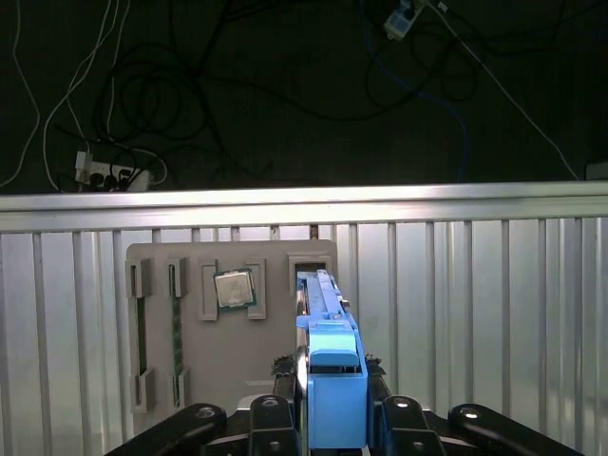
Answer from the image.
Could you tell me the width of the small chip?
35 mm

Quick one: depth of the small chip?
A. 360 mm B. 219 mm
A

